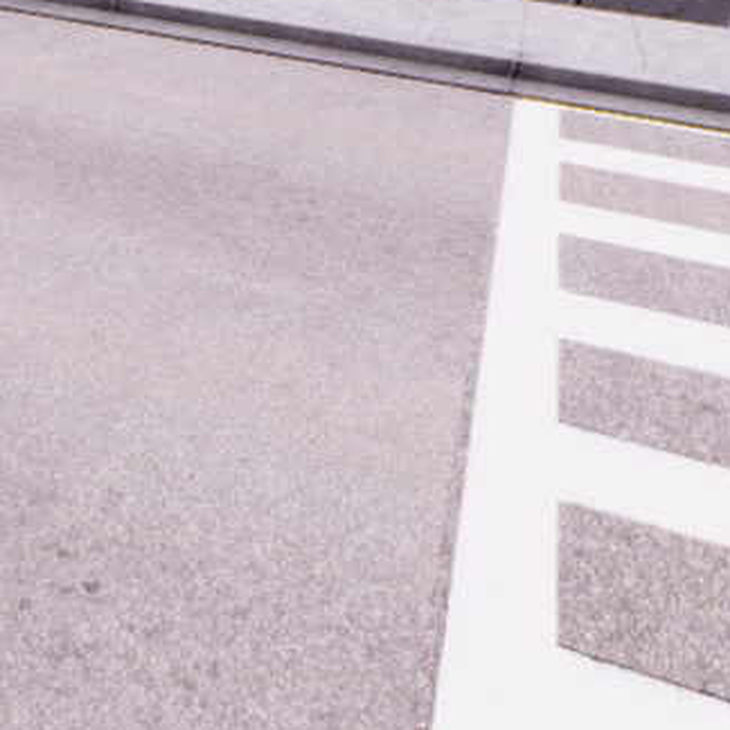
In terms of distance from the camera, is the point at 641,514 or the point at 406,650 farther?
the point at 641,514

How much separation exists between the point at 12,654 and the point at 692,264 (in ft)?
17.6

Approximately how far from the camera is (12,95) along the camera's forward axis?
6621mm

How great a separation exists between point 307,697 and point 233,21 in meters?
8.09

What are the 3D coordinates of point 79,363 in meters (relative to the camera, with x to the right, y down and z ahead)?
(-1.68, 0.00, 3.99)

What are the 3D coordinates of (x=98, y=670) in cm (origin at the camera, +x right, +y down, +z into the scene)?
(-106, 121, 274)

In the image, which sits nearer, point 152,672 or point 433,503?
point 152,672

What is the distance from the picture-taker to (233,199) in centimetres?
570

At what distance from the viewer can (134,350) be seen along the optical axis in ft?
13.6

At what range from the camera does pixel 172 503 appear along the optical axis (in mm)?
3396

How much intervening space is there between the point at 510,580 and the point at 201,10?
25.8ft

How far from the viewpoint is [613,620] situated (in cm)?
342

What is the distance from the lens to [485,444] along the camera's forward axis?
4.10m

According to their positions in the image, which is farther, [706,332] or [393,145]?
[393,145]

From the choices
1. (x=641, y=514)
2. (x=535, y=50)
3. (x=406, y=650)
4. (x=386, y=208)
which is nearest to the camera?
(x=406, y=650)

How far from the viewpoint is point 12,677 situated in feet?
8.66

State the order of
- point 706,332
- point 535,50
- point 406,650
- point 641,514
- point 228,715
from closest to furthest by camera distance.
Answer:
point 228,715, point 406,650, point 641,514, point 706,332, point 535,50

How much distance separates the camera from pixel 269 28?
338 inches

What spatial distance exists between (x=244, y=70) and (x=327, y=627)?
666 centimetres

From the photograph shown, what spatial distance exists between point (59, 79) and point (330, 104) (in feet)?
9.39

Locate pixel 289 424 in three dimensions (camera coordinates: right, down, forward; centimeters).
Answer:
(-44, 32, 394)

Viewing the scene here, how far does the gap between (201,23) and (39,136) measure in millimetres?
3526

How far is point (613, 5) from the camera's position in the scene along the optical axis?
1051 cm
